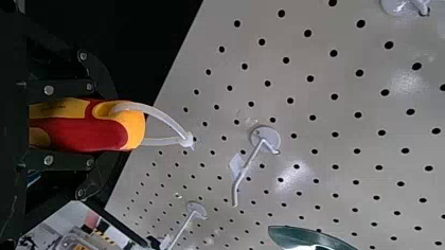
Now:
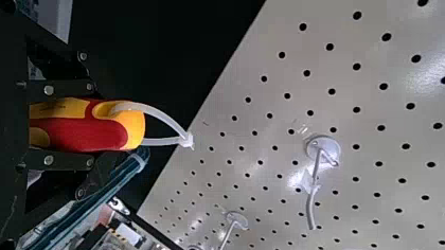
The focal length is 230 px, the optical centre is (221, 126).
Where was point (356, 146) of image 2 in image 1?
[293, 135]
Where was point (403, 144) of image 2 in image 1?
[332, 133]
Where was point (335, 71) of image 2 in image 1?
[268, 65]
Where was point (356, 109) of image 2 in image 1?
[290, 100]
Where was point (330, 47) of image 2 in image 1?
[261, 42]
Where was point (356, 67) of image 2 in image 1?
[285, 60]
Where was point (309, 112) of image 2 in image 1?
[250, 104]
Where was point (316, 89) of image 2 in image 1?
[254, 81]
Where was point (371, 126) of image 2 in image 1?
[304, 116]
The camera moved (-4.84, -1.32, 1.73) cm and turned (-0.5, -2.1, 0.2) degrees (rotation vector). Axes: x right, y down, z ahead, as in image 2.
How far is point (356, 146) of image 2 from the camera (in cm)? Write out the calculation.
In image 1: (293, 135)
Lens distortion: small
Without the rotation = (293, 135) rotated by (0.5, 2.1, -0.2) degrees = (302, 133)
Disparity in x = 302 − 356 = -54 px
Pixels from centre = 302 − 221 = 81 px
Depth = (focal length × move right − pixels from centre × move ahead) / disparity = (230 × (-4.84) − 81 × 1.73) / (-54) = (-1113.2 − 140.13) / (-54) = -1253.33 / (-54) = 23.2 cm
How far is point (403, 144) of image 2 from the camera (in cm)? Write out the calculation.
In image 1: (332, 133)
Lens distortion: small
Without the rotation = (332, 133) rotated by (0.5, 2.1, -0.2) degrees = (343, 131)
Disparity in x = 343 − 403 = -60 px
Pixels from centre = 343 − 221 = 122 px
Depth = (focal length × move right − pixels from centre × move ahead) / disparity = (230 × (-4.84) − 122 × 1.73) / (-60) = (-1113.2 − 211.06) / (-60) = -1324.26 / (-60) = 22.1 cm
